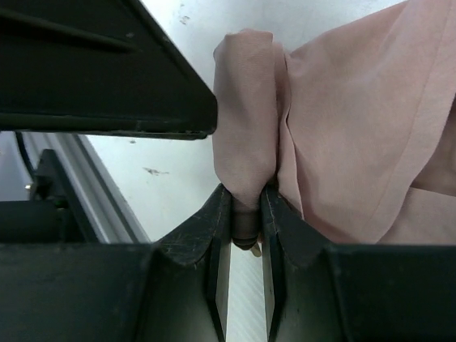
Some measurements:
The lateral offset of the pink cloth at [377, 123] from the gripper fingertips is 49 mm right.
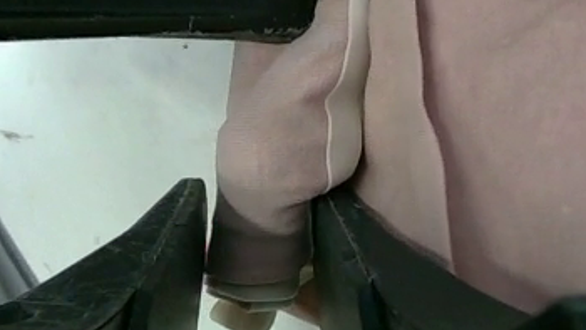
The lateral offset of the pink cloth at [583, 99] from the gripper fingertips is 57 mm right.
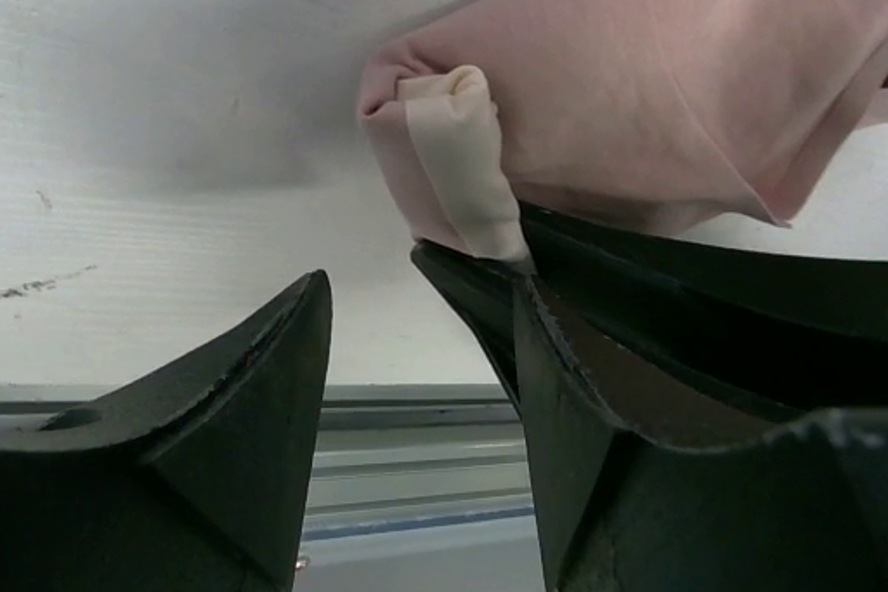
The lateral offset of the pink cloth at [672, 78] from the gripper fingertips is 63 mm right.
